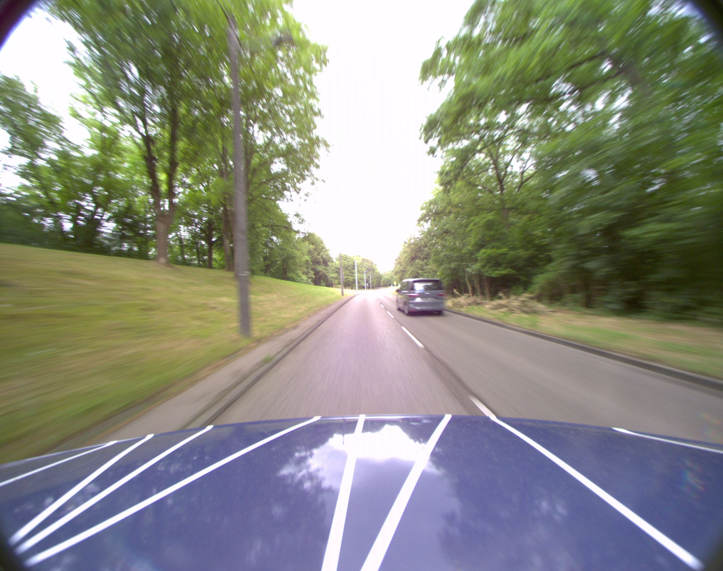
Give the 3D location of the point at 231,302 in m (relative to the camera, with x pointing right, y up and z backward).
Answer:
(-6.34, -0.68, -12.24)

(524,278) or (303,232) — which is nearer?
(524,278)

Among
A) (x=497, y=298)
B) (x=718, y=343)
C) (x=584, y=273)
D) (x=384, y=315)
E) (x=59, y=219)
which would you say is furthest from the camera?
(x=59, y=219)

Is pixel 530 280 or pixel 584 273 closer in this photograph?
pixel 584 273

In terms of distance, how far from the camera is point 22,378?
3.56 m

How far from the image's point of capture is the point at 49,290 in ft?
21.4

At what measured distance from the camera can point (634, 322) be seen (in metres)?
8.17

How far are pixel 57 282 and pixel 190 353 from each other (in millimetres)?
5282

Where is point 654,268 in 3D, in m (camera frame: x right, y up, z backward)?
(9.60, 0.64, -8.35)

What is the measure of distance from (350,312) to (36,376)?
13.5 meters

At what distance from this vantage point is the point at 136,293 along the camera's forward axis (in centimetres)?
846

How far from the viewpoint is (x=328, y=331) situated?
981 cm

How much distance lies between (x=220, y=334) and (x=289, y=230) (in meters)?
20.0

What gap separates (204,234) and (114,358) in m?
35.4

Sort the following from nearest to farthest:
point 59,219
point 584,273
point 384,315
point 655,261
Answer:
point 655,261 < point 584,273 < point 384,315 < point 59,219

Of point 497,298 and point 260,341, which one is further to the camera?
point 497,298

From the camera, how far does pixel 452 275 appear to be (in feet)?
79.6

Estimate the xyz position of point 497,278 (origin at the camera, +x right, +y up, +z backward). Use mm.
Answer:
(7797, 594, -14694)

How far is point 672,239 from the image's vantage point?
21.5 feet

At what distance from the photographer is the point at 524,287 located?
15.1 m

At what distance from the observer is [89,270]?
30.6ft

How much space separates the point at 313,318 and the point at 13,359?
9814 millimetres

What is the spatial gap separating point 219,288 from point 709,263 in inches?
736
